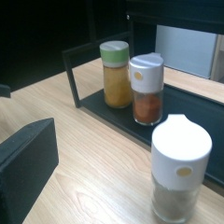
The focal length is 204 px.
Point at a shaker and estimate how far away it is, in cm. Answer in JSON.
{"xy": [179, 168], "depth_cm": 19.3}
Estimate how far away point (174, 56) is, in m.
1.948
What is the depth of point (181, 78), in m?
0.631
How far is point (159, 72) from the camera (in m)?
0.337
